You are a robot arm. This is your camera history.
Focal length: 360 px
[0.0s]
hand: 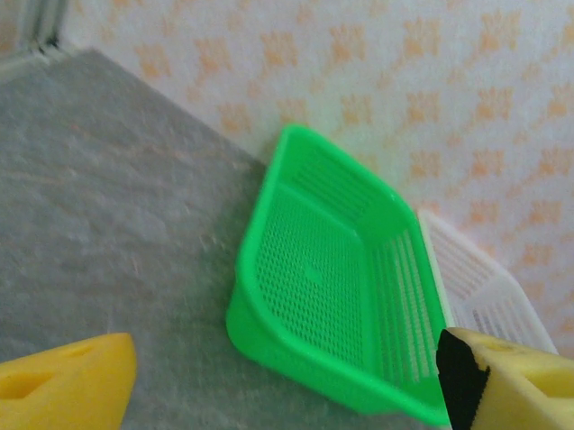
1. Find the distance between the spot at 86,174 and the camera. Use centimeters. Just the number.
36.4
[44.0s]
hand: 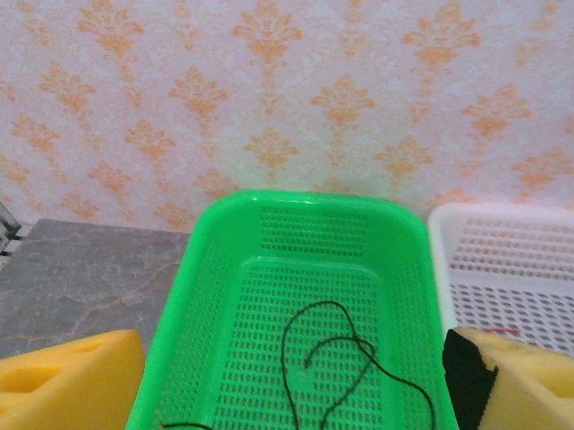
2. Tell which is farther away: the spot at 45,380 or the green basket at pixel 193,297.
green basket at pixel 193,297
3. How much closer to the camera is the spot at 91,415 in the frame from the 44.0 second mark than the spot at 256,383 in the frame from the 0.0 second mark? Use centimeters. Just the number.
25.5
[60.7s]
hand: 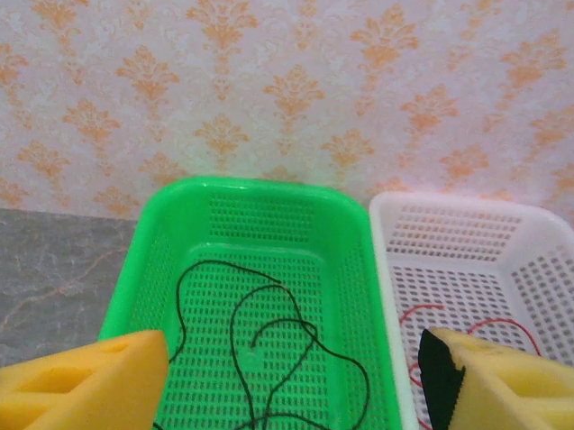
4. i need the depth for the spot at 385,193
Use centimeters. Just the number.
44.4
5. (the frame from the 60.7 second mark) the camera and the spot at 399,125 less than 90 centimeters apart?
Yes
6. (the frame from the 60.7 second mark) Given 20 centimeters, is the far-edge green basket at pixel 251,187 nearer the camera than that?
No
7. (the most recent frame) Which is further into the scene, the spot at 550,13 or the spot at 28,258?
spot at 28,258
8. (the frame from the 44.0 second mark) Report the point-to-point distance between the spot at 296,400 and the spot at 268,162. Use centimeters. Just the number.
25.7
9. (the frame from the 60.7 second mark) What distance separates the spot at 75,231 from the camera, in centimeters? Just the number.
47.4
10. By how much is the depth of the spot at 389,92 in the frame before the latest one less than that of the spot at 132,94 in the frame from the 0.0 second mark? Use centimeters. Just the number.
17.1
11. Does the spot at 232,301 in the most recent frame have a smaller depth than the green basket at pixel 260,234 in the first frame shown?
No
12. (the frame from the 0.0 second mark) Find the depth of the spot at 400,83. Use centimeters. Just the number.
50.0
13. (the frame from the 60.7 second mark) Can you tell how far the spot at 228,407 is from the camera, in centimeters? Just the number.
35.6
